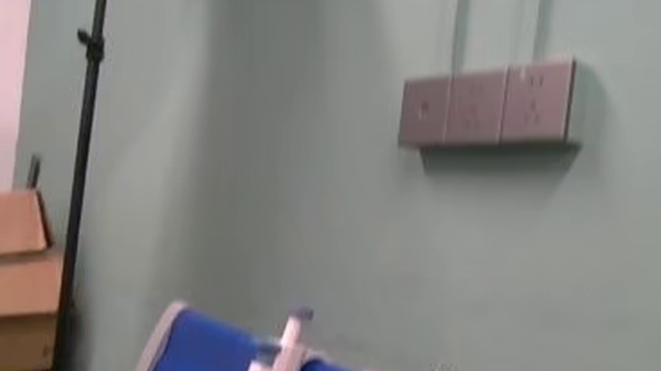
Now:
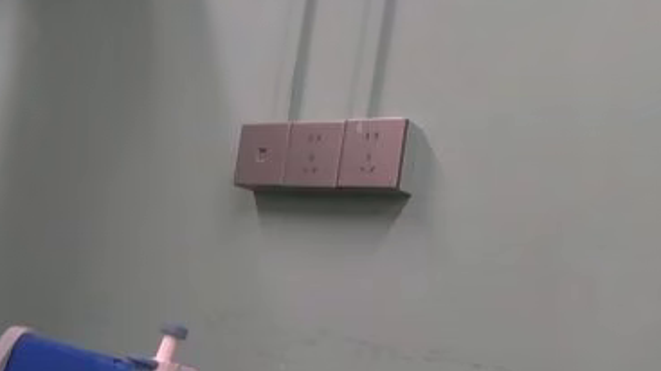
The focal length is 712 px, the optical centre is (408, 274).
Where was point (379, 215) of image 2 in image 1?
[548, 166]
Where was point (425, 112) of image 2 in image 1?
[597, 46]
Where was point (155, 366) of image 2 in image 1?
[279, 351]
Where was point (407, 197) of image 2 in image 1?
[578, 146]
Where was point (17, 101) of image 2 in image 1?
[210, 77]
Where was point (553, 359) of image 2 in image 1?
out of view
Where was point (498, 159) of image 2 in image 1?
out of view
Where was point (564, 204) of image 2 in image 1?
out of view
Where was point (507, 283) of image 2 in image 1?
out of view
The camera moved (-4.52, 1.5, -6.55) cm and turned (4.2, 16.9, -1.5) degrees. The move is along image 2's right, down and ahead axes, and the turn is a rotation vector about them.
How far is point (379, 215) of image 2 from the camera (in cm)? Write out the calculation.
In image 1: (548, 166)
Lens distortion: small
With the camera's turn undone = (548, 166) rotated by (-4.2, -16.9, 1.5) degrees = (338, 221)
Shift in x = 338 - 379 = -41 px
Pixels from centre = 338 - 408 = -70 px
Depth = (focal length * move right - pixels from centre * move ahead) / shift = (712 * (-4.52) - (-70) * (-6.55)) / (-41) = (-3218.24 - 458.5) / (-41) = -3676.74 / (-41) = 89.7 cm
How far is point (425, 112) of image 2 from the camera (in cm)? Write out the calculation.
In image 1: (597, 46)
Lens distortion: small
With the camera's turn undone = (597, 46) rotated by (-4.2, -16.9, 1.5) degrees = (386, 111)
Shift in x = 386 - 425 = -39 px
Pixels from centre = 386 - 408 = -22 px
Depth = (focal length * move right - pixels from centre * move ahead) / shift = (712 * (-4.52) - (-22) * (-6.55)) / (-39) = (-3218.24 - 144.1) / (-39) = -3362.34 / (-39) = 86.2 cm
